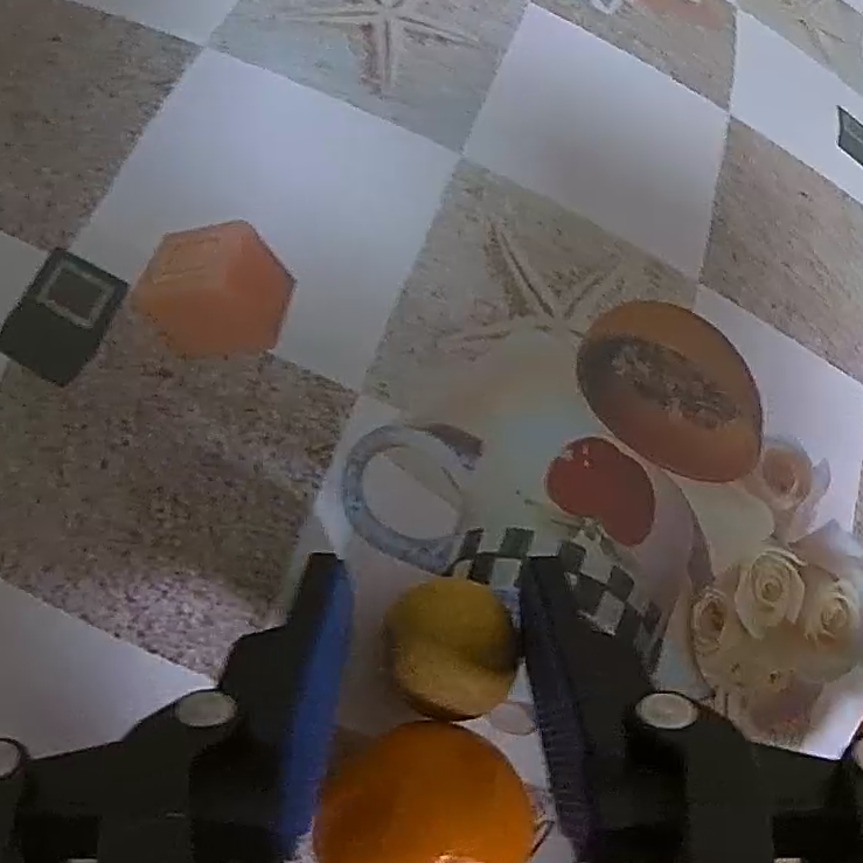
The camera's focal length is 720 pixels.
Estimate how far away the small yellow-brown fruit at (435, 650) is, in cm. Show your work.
True size ≈ 2.1 cm
Edge pixels: (389, 654), (516, 644)
Apparent size = sqrt((516 - 389)^2 + (654 - 644)^2) = 127 px
Depth = focal length * true size / apparent size = 720 * 2.1 / 127 = 11.9 cm
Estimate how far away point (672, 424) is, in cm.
15.8
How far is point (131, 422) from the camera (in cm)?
12.8
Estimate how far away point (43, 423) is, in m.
0.12
